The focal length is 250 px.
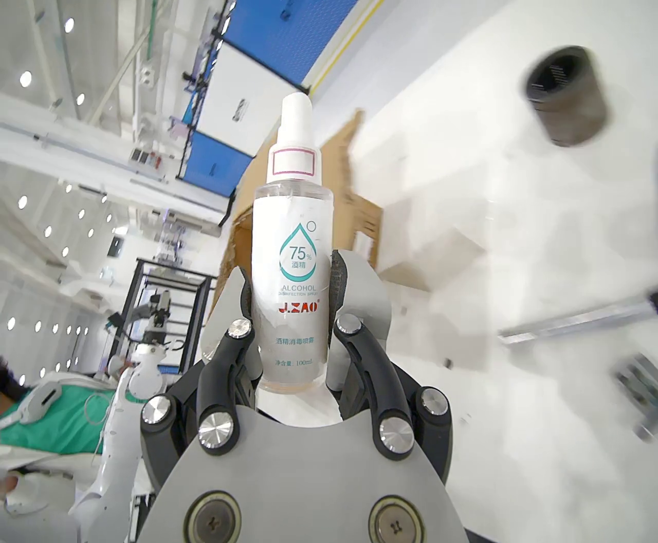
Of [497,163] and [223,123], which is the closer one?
[497,163]

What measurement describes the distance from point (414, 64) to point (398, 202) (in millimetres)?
1633

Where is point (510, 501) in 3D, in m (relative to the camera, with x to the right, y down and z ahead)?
(0.162, 0.193, 0.184)

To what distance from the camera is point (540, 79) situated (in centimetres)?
18.5

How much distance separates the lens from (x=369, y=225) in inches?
14.81

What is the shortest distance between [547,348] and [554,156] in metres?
0.183

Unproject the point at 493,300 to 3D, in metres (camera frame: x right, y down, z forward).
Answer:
(0.177, 0.033, 0.240)

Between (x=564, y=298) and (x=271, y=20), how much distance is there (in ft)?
9.938

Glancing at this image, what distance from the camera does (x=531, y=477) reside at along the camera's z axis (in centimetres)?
17.8

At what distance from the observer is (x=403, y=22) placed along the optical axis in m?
1.619

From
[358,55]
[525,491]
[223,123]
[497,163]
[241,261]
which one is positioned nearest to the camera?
[525,491]

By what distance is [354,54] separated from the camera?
83.38 inches

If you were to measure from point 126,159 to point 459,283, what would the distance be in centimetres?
455.7

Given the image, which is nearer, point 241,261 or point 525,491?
point 525,491

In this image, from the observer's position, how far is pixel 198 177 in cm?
410.3

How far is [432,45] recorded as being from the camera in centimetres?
133.5

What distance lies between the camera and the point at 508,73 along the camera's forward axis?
0.276 m

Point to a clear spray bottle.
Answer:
(292, 241)
